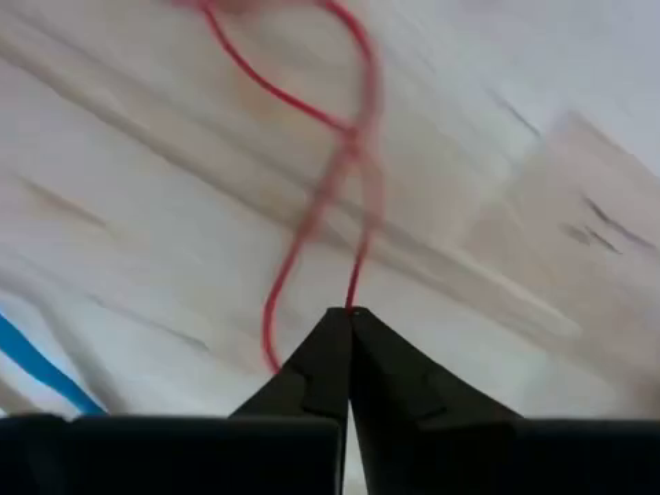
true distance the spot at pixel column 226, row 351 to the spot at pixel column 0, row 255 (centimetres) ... 7
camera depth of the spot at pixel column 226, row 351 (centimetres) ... 13
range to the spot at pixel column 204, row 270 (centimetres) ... 12
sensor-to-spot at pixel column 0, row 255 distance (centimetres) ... 12
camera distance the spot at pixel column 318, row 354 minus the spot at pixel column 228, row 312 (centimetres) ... -5
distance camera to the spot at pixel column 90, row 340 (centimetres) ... 13
